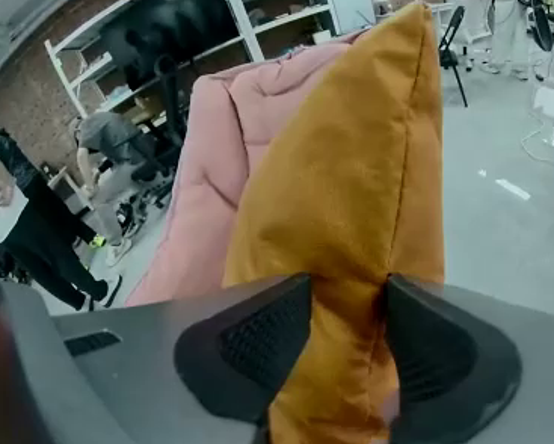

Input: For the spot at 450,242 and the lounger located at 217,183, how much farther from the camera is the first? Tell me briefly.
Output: by 198 mm
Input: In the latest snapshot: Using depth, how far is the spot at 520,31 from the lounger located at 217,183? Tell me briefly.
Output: approx 2844 mm
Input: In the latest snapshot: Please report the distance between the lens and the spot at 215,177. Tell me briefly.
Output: Around 633 mm.
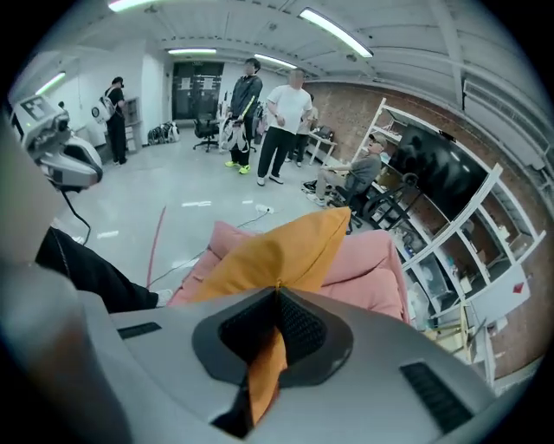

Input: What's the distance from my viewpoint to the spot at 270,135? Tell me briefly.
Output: Looks like 1537 mm.
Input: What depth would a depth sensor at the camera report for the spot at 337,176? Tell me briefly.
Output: Approximately 1678 mm.
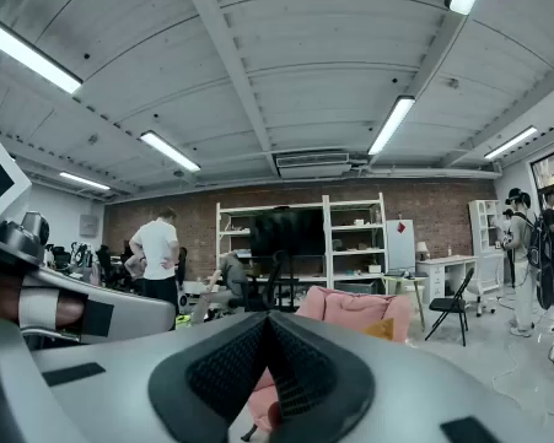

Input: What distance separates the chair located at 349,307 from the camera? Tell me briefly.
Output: 958 mm or so.
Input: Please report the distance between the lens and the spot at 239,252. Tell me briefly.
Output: Depth: 3237 mm.
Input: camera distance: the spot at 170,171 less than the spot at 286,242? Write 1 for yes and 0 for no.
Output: 0
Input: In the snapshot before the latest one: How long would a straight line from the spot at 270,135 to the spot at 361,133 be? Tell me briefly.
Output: ~2369 mm
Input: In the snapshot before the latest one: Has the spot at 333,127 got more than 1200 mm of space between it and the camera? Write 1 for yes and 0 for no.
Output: 1
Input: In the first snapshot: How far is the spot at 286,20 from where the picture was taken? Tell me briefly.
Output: Estimated at 1821 mm.
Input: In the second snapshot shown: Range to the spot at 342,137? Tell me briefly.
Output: The depth is 2850 mm.
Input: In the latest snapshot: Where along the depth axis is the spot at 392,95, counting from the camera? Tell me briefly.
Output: About 1812 mm from the camera.
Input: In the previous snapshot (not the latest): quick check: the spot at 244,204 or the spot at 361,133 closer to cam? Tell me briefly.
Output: The closer one is the spot at 244,204.
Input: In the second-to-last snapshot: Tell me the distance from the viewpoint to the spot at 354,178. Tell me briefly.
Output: It's about 1450 mm away.
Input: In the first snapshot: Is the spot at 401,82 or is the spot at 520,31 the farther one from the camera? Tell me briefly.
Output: My answer is the spot at 520,31.
